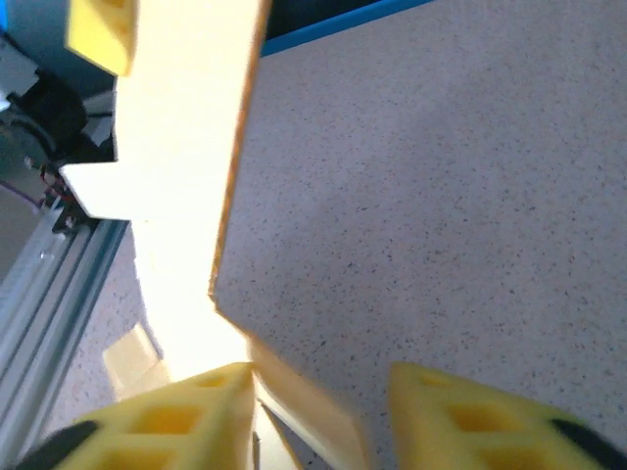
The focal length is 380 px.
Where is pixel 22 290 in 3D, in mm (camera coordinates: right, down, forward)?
(-361, 63, 467)

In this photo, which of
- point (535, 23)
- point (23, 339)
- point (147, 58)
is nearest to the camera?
point (147, 58)

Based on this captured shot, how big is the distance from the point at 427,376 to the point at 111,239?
1.571 feet

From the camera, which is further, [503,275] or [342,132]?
[342,132]

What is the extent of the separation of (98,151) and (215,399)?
0.548 meters

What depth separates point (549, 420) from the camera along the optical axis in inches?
2.49

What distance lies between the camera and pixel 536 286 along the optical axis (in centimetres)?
27.1

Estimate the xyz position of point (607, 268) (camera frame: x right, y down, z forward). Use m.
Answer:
(0.203, 0.021, 0.263)

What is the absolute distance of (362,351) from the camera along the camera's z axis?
0.932ft

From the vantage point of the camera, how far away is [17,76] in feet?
1.412

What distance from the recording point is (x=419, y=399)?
71 mm

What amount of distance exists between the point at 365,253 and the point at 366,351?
0.089 meters

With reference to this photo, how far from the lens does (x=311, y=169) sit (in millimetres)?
429

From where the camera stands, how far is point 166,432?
0.073 m

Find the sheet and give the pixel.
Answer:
(175, 196)

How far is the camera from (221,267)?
0.381 meters

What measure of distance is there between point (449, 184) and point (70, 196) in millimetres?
484

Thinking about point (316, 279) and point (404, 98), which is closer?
point (316, 279)
